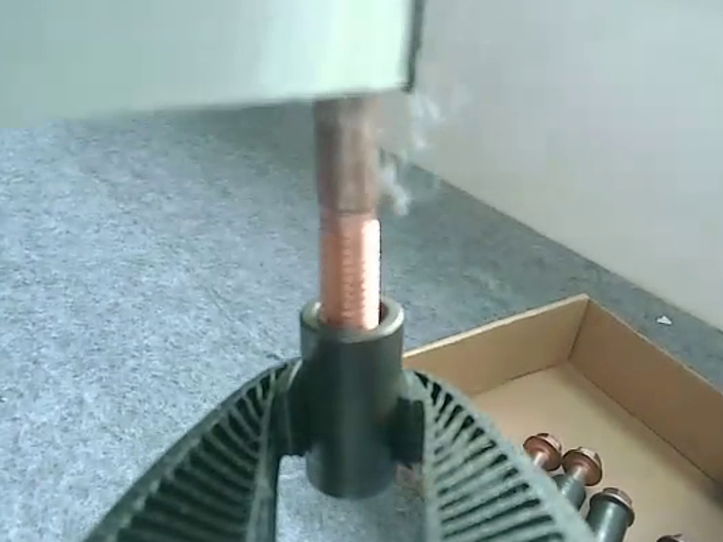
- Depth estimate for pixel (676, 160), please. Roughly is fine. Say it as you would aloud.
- Four hundred forty-eight millimetres.
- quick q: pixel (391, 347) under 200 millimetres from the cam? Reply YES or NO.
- YES.
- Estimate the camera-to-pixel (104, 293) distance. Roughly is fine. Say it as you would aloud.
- Four hundred millimetres.
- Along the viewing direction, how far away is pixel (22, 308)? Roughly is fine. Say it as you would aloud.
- Three hundred seventy-eight millimetres.
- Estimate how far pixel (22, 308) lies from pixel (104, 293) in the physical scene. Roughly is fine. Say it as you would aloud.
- Forty-five millimetres.
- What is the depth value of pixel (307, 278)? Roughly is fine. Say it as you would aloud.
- Four hundred forty-seven millimetres.
